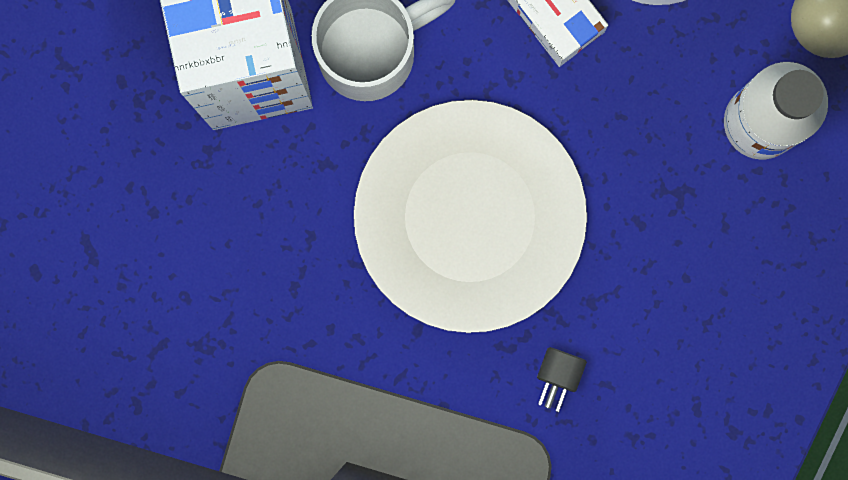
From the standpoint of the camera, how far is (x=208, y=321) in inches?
63.70

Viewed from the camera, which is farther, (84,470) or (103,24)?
(103,24)

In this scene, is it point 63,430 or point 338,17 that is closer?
point 63,430

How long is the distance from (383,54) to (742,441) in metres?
0.37

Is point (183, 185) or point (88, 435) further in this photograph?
point (183, 185)

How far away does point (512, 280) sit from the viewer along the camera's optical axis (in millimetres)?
1611

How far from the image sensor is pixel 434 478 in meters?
1.60

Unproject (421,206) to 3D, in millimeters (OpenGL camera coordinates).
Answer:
(-2, 23, -1618)

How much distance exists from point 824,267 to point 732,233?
68mm

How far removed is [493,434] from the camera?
1.60 meters

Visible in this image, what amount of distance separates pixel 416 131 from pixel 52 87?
0.26 metres

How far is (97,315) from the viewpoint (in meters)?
1.62

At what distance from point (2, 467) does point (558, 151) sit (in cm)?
57.0

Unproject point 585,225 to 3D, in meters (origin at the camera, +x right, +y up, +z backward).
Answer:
(0.111, 0.010, -1.606)

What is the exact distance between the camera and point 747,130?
1.54 metres

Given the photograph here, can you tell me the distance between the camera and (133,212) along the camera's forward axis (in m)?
1.62

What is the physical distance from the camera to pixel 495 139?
161.5 cm
